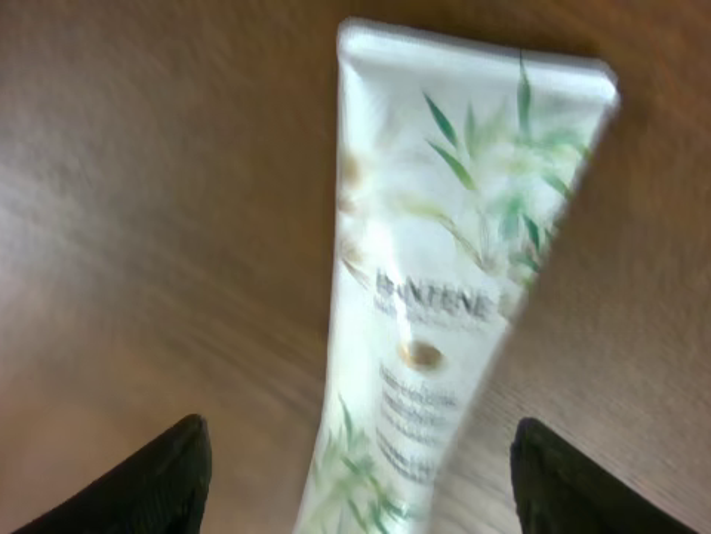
> how far away is point <508, 83> from the camera in this shot
(Unit: inches) Number only.
5.7
> How far back from the lens is point <374, 244>? (Unit: inches) Number only.
6.5
> Find the real distance, not the image one, between point <374, 244> and point <311, 315>. (Unit: inches) Number only.
1.5
> Depth to point <474, 186>, please. (Unit: inches) Number only.
6.1
> is the camera less than 10 in away from point <311, 315>
True or false?
true
